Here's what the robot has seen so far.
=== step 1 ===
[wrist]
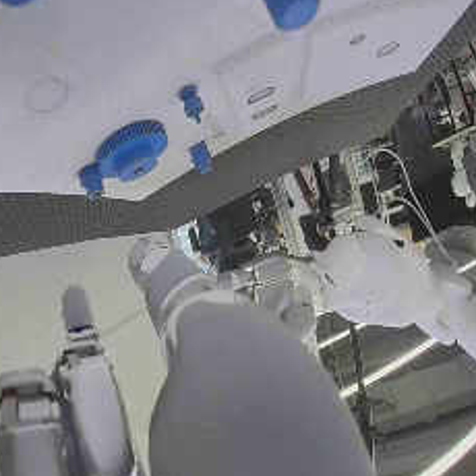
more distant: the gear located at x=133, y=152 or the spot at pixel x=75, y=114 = gear located at x=133, y=152
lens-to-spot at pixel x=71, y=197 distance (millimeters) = 260
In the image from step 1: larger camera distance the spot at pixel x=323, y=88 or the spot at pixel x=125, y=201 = spot at pixel x=125, y=201
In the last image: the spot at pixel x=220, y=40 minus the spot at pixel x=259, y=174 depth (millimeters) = -423
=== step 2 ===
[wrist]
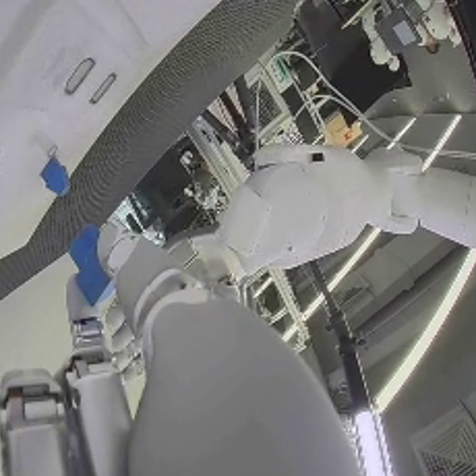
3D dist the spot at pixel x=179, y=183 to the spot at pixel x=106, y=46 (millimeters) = 1628
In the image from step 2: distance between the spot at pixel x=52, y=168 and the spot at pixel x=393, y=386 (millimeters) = 2067
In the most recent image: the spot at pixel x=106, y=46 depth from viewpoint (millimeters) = 156
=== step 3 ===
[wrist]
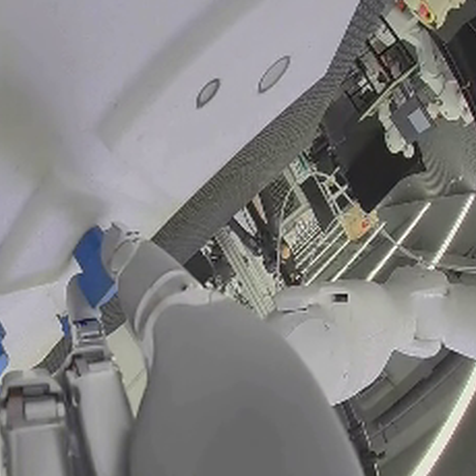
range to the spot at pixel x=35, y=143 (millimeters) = 68
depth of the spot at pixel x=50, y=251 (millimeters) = 111
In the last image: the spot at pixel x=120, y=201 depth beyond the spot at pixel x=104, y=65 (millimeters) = 65
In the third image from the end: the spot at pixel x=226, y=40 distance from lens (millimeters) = 166
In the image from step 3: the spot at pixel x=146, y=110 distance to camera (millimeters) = 96
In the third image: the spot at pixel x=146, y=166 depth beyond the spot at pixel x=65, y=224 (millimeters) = 23
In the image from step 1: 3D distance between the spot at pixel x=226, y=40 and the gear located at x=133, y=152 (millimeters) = 98
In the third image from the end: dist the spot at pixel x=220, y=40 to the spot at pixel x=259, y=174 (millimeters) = 426
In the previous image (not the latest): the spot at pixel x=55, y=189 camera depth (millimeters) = 207
